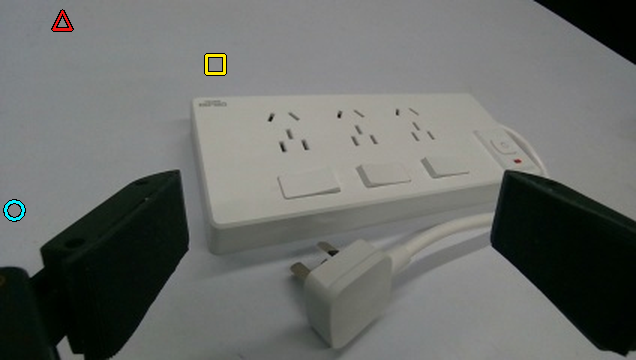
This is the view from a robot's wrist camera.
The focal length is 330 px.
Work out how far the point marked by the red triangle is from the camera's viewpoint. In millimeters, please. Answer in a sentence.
The estimated depth of the point marked by the red triangle from the camera is 234 millimetres.
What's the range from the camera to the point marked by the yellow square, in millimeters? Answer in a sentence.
The depth of the point marked by the yellow square is 244 millimetres.
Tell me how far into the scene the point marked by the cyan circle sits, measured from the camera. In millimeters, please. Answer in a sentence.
The camera depth at the point marked by the cyan circle is 143 millimetres.
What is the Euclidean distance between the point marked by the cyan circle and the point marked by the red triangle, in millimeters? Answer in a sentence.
The real-world distance between the point marked by the cyan circle and the point marked by the red triangle is approximately 166 millimetres.
